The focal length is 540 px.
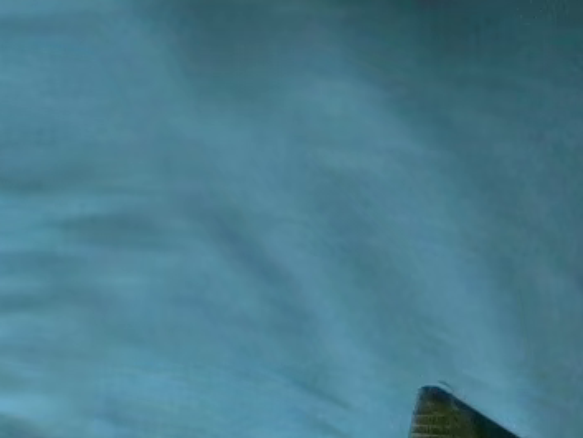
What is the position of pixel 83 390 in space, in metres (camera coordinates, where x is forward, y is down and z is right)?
(0.236, 0.080, -0.097)

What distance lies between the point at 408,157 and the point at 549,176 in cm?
5.7

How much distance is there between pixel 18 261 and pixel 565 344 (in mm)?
244

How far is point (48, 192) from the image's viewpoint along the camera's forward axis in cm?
20.1

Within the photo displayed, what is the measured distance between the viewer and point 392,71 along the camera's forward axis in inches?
8.11

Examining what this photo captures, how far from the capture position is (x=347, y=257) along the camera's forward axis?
0.23 meters

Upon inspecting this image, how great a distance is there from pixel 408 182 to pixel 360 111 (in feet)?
0.12

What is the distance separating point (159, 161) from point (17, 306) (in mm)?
91

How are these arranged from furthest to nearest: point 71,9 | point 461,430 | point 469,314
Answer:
point 469,314
point 71,9
point 461,430

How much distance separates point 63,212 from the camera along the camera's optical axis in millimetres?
205

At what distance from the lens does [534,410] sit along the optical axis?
0.27 m

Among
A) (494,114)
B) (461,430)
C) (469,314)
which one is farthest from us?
(469,314)

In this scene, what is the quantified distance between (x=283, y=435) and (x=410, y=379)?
0.07 metres

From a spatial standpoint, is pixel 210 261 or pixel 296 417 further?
pixel 296 417

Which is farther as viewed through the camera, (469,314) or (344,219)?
(469,314)

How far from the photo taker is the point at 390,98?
21.0cm

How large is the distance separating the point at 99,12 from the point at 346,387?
19.2 cm

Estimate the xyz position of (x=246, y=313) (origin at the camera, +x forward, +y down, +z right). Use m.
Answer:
(0.234, 0.041, -0.020)

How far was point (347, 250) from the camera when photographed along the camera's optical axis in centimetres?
23.0

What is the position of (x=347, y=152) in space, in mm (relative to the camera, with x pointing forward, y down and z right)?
(214, -25, 20)

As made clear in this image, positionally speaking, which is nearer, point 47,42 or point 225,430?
point 47,42

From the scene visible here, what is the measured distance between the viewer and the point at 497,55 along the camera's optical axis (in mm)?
210

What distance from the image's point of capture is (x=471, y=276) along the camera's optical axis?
24.3 cm
